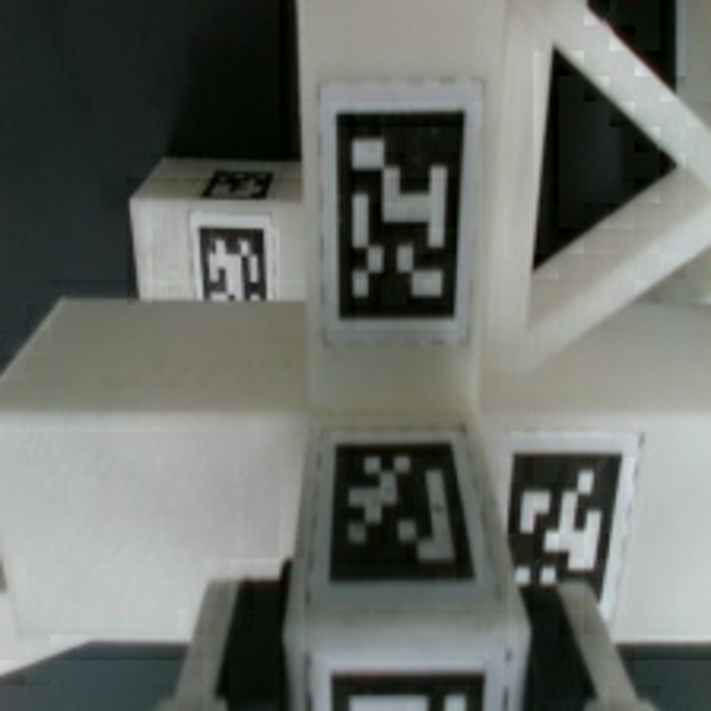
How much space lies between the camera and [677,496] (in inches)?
3.92

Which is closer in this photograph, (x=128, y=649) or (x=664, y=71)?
(x=664, y=71)

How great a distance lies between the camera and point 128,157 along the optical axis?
17.8 cm

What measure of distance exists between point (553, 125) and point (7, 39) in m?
0.187

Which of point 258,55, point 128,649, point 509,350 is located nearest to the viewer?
point 509,350

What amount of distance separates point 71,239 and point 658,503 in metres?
0.190

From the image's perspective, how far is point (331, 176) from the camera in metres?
0.078

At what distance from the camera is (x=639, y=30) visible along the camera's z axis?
16.9 cm

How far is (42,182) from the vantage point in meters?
0.179

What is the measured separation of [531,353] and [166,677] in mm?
203

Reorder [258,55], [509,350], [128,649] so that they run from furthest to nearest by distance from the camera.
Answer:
[128,649] > [258,55] > [509,350]

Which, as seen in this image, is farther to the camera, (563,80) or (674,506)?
(563,80)

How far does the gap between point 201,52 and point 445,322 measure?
117 mm

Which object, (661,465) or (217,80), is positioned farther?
(217,80)

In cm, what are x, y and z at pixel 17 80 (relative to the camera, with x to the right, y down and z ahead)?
(-11.7, -5.2, 17.1)

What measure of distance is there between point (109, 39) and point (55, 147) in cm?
3.1

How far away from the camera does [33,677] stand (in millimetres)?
229

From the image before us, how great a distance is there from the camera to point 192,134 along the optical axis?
0.578 ft

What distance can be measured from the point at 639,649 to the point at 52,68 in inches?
10.88

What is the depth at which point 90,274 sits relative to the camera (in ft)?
0.615

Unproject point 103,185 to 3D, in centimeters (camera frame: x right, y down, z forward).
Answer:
(-9.2, -3.3, 18.0)

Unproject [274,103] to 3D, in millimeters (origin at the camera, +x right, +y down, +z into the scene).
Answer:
(-30, -48, 174)

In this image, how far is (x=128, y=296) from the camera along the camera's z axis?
189 mm
